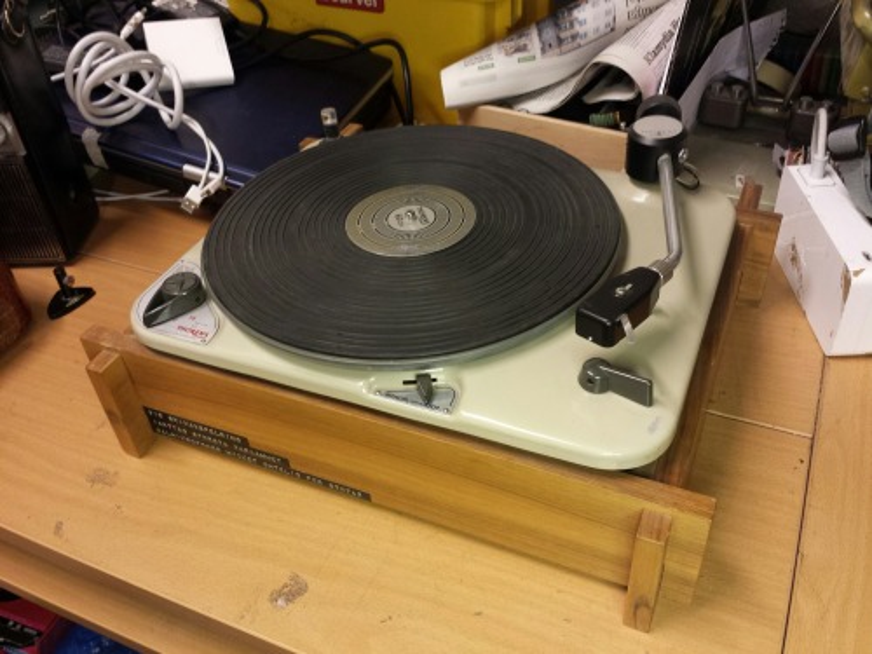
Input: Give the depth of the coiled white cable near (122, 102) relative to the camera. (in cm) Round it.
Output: 113
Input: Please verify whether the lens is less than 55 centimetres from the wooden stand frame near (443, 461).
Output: no
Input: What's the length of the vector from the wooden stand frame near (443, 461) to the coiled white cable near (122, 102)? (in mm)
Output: 494
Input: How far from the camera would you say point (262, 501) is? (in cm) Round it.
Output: 90
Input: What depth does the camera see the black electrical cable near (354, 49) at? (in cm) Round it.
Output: 120
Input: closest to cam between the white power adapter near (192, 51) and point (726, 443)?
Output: point (726, 443)
